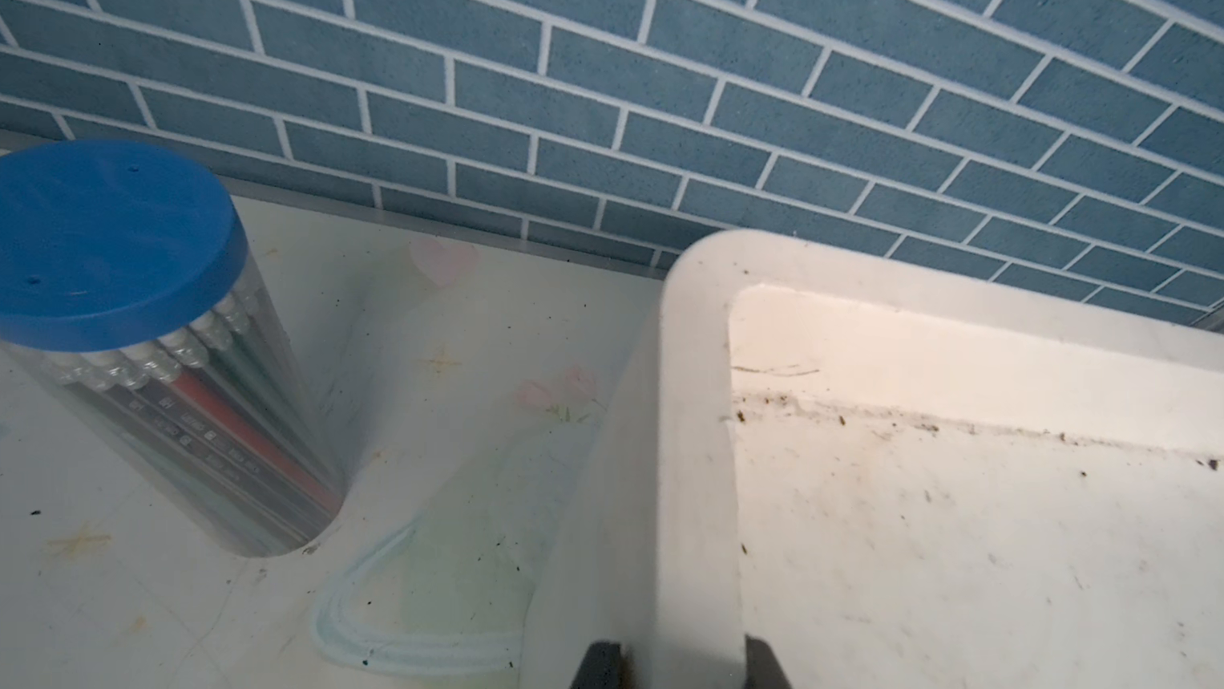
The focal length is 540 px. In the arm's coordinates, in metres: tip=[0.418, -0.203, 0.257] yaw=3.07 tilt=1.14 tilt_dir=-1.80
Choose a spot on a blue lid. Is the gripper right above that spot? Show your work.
Blue lid: pixel (86, 245)
Where the gripper would land: (676, 647)
Gap right in the image ≈ -0.158 m
Gap up in the image ≈ 0.097 m
Image right, in the arm's axes = (cos(yaw), sin(yaw)) = (cos(3.07), sin(3.07)) = (-0.997, 0.072)
Image up, in the arm's axes = (-sin(yaw), cos(yaw)) = (-0.072, -0.997)
Move = gap right * image right + gap up * image up = -0.158 * (-0.997, 0.072) + 0.097 * (-0.072, -0.997) = (0.151, -0.108) m
Target = tip + move = (0.418, -0.203) + (0.151, -0.108) = (0.569, -0.311) m
Length of the move = sqrt(0.151^2 + (-0.108)^2) = 0.186 m
Lined up (within 0.02 m)? 0.186 >= 0.02, so no
